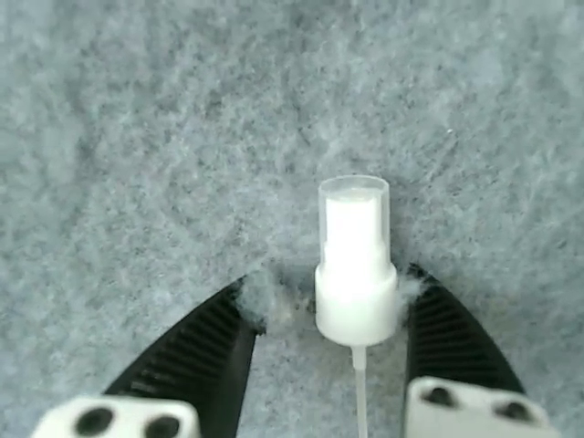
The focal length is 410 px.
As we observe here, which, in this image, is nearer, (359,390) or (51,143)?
(51,143)

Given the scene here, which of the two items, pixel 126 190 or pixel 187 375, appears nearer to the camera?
pixel 187 375

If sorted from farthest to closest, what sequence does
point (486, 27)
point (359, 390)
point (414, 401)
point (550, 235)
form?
point (359, 390) > point (550, 235) > point (486, 27) > point (414, 401)

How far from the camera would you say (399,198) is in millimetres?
116

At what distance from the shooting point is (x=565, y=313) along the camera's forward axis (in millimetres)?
132

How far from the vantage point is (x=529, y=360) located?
0.464 feet

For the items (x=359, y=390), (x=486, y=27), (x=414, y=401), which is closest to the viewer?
(x=414, y=401)

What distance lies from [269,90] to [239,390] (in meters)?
0.075

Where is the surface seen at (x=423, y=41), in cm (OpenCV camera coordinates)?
(3.1, -4.2, 9.9)

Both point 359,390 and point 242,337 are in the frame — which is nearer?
point 242,337

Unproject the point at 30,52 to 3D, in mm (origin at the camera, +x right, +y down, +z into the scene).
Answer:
(-64, -41, 101)

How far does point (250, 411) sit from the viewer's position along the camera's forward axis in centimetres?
15.3

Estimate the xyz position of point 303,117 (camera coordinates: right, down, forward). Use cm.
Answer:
(0.3, -2.6, 10.7)

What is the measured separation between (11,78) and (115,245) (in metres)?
0.051

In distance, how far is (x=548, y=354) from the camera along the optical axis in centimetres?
14.0

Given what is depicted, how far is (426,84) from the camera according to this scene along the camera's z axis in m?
0.103

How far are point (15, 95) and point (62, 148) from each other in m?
0.017

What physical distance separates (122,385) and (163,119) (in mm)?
64

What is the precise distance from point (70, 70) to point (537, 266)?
14.1 centimetres

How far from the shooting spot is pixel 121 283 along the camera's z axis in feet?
0.423

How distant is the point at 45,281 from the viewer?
0.129 m

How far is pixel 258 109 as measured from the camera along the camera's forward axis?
10.6 cm

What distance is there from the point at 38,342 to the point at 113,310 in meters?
0.032
